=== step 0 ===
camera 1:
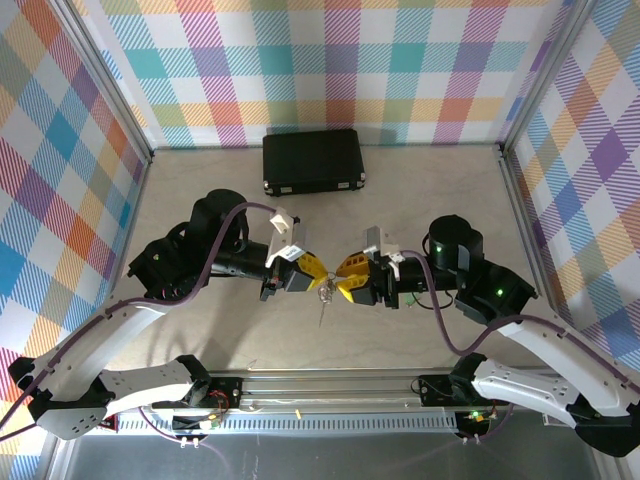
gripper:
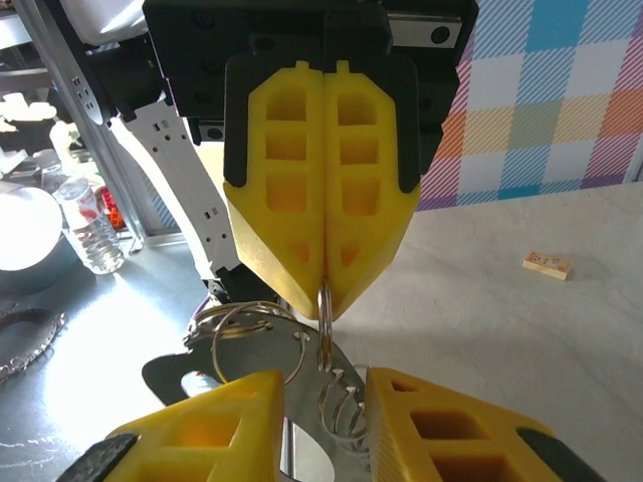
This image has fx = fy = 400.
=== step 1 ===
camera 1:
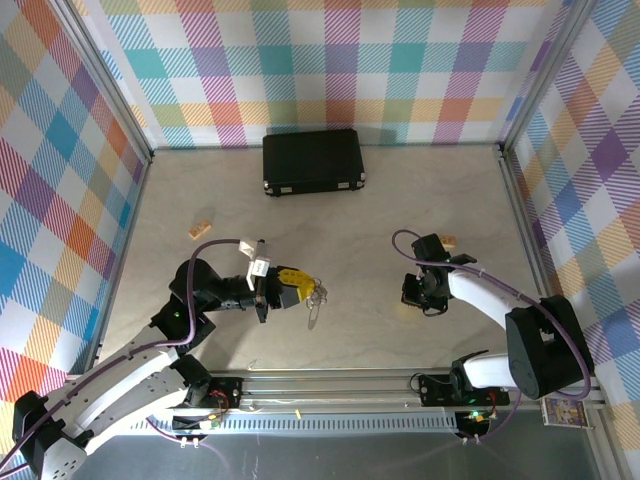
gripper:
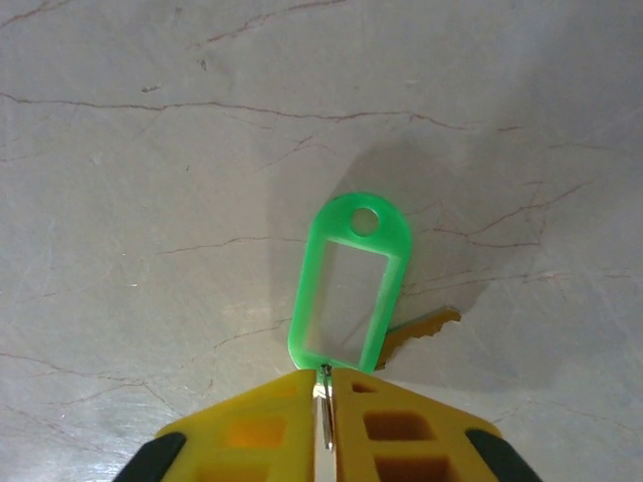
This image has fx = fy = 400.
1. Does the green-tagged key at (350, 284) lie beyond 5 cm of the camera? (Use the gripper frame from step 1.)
yes
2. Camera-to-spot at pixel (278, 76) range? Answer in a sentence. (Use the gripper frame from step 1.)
Looking through the camera, the spot at pixel (278, 76) is about 8.0 cm away.
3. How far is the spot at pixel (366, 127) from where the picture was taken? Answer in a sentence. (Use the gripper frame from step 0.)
The image puts the spot at pixel (366, 127) at a depth of 10.2 cm.
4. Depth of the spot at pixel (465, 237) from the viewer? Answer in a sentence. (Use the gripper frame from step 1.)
Judging by eye, the spot at pixel (465, 237) is 8.2 cm from the camera.
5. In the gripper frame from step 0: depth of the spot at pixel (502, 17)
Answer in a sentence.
Looking through the camera, the spot at pixel (502, 17) is about 61.3 cm away.
